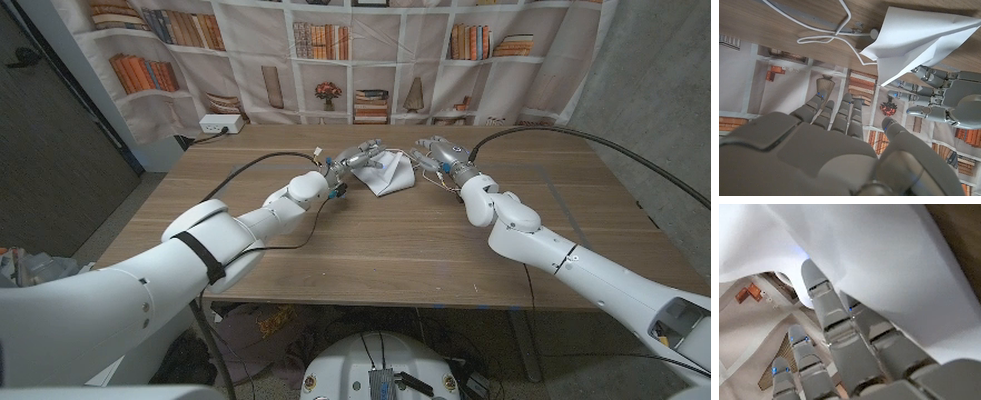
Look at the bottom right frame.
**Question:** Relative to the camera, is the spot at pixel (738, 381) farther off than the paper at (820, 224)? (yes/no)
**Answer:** yes

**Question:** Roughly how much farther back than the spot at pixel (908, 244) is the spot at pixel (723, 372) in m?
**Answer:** About 0.384 m.

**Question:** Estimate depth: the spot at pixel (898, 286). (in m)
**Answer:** The depth is 0.134 m.

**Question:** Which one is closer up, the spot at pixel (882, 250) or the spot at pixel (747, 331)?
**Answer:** The spot at pixel (882, 250), it seems.

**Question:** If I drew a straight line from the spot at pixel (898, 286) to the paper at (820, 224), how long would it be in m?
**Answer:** Around 0.045 m.

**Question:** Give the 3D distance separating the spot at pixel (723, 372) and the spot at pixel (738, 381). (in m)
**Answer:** Roughly 0.048 m in a straight line.

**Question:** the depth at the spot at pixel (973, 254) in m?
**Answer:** About 0.131 m.

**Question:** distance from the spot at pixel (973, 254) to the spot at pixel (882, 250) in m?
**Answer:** 0.037 m or so.

